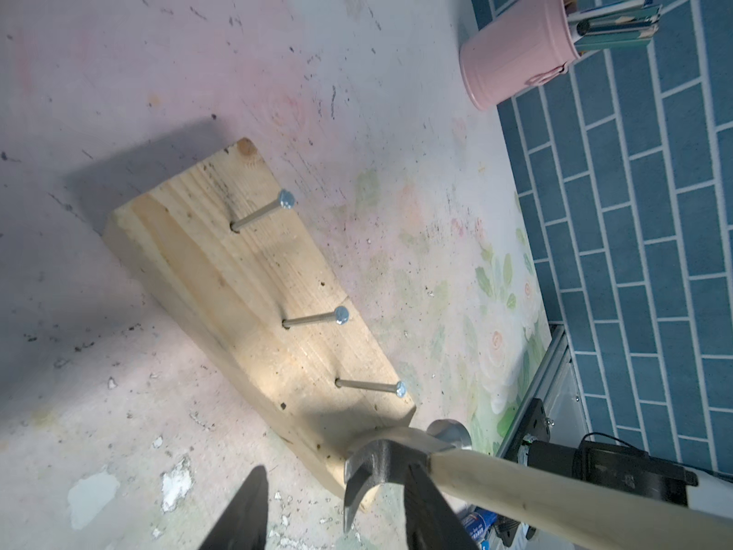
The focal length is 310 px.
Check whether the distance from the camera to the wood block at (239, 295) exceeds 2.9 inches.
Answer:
Yes
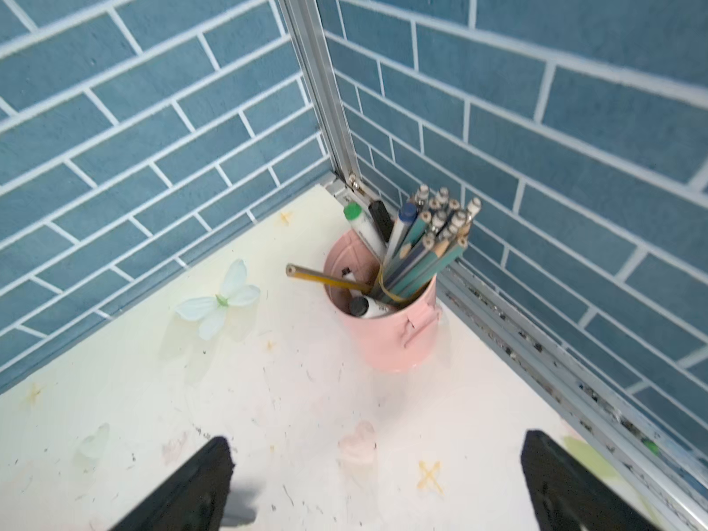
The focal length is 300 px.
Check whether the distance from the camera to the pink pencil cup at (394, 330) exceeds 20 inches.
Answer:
No
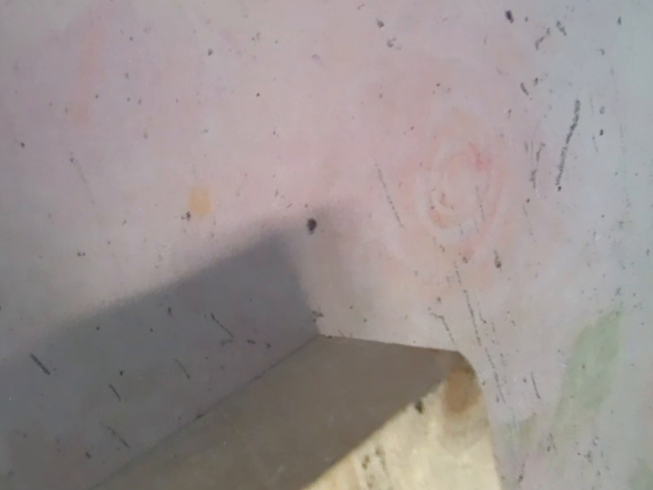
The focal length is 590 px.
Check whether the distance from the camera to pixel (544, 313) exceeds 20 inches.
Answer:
No
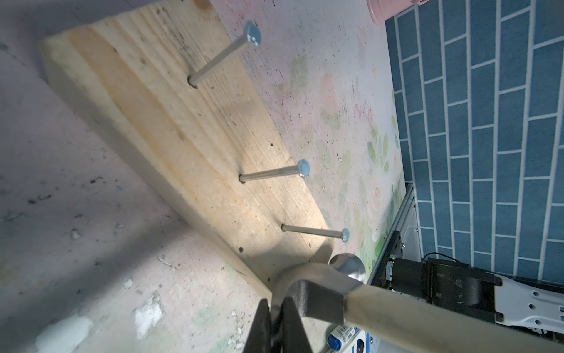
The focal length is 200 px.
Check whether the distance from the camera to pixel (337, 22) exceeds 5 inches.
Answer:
Yes
